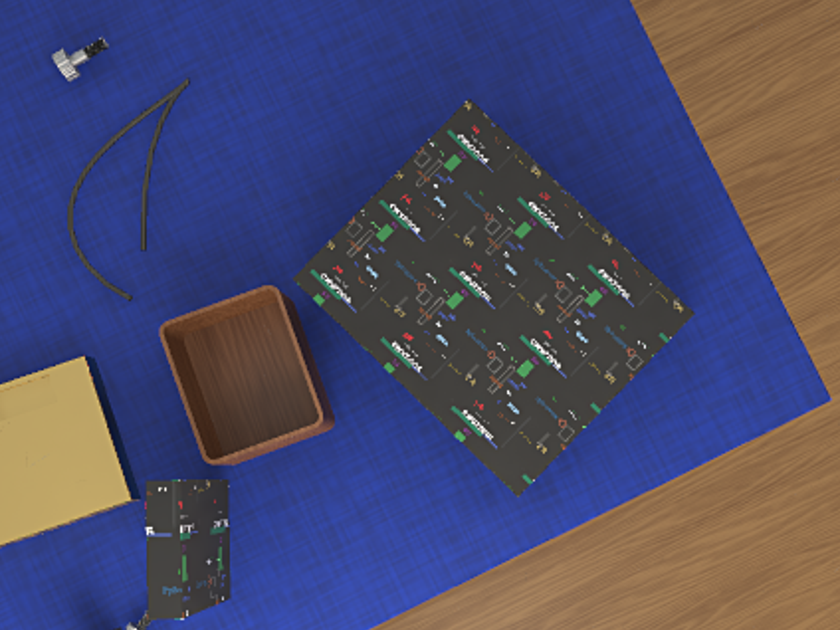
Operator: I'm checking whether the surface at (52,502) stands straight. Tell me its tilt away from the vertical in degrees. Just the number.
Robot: 90
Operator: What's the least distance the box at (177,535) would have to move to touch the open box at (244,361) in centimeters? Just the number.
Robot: 1
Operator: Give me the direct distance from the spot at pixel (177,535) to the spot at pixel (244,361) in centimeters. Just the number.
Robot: 19
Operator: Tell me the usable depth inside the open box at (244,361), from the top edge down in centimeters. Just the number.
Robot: 6
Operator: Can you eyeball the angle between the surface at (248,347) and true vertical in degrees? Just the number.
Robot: 90
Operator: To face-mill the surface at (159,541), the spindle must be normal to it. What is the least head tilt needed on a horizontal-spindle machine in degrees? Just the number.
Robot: 90
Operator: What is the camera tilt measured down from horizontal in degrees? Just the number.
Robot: 82
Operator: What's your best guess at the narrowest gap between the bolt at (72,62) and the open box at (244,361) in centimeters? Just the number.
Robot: 22
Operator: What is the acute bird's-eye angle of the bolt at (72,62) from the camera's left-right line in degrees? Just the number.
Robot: 30
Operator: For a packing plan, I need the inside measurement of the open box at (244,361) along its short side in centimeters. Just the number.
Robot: 9
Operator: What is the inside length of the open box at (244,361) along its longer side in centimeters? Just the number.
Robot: 11
